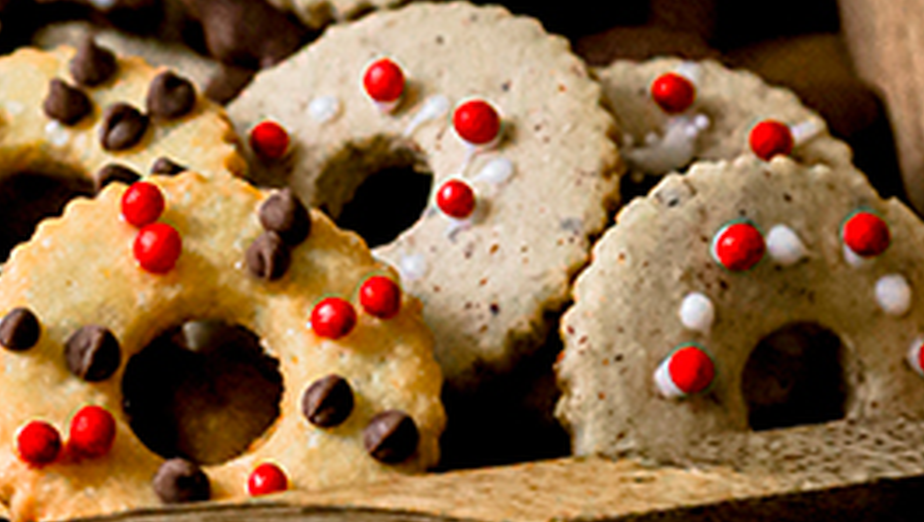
> Set the gripper width for the cookie hole near <201, 394>: how wide is it? In centimeters, please.
1.9
> distance from camera to the ring-shaped cookie near <169, 292>? In centimeters, please.
39.6
> how far is it the cookie hole near <201, 394> to the ring-shaped cookie near <169, 292>
In centimeters, please.
2.3
> What's the depth of the cookie hole near <201, 394> in this frame? In centimeters, please.
41.3
